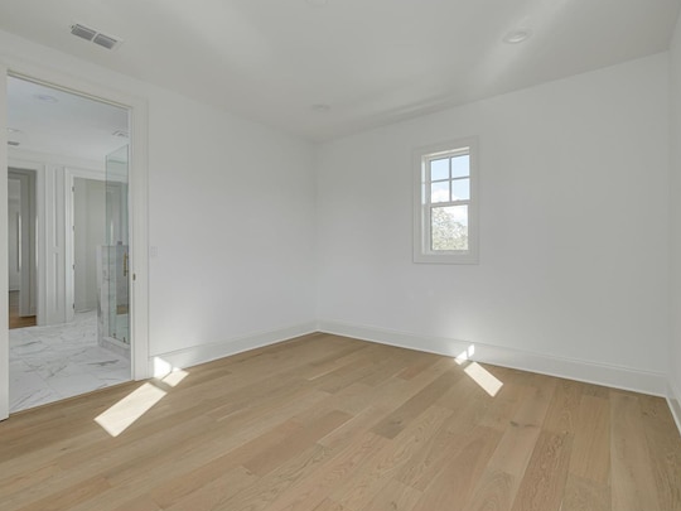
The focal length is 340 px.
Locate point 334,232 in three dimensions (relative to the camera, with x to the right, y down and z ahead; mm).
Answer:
(-68, -323, 4878)

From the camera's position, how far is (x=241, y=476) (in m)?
1.82

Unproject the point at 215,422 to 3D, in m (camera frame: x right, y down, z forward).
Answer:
(-0.85, 1.14, 2.41)

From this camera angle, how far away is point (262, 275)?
438cm

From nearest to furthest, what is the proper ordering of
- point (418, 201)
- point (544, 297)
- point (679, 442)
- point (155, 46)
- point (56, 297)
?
point (679, 442)
point (155, 46)
point (544, 297)
point (418, 201)
point (56, 297)

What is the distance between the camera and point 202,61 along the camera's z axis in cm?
287

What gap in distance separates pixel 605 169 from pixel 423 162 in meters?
1.78

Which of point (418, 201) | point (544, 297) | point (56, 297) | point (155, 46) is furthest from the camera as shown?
point (56, 297)

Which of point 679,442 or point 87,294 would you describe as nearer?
point 679,442

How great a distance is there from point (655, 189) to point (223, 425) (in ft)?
12.1

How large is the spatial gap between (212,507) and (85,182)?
23.8ft

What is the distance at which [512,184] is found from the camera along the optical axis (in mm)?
3328

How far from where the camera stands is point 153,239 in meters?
3.35

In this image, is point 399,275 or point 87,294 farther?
point 87,294

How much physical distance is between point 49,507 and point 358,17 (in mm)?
3170

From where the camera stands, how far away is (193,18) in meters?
2.34

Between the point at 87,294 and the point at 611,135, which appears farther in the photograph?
the point at 87,294

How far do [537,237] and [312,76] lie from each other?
101 inches

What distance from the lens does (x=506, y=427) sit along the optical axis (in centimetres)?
223

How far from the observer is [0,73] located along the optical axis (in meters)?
2.47

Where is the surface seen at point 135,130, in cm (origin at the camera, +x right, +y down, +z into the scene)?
(-186, -114, 321)

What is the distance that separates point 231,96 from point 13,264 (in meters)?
7.73

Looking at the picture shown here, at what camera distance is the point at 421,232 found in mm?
4033
